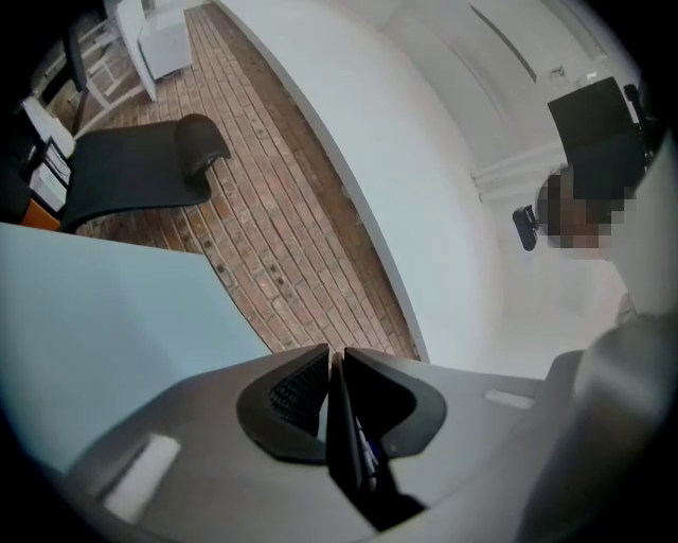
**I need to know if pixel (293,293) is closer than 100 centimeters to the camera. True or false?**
true

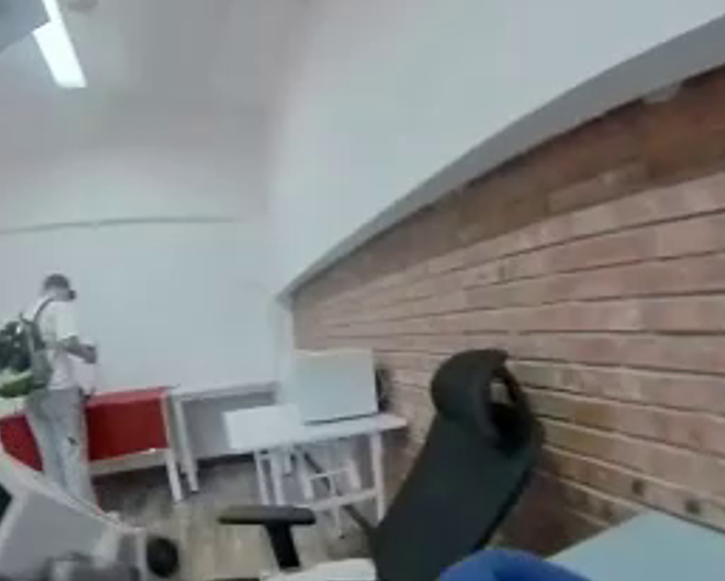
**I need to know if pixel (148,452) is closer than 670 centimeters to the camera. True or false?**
true

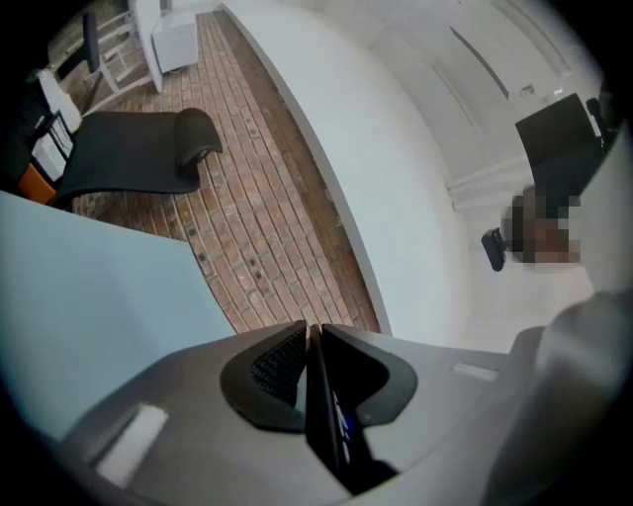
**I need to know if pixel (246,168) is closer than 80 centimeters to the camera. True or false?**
true

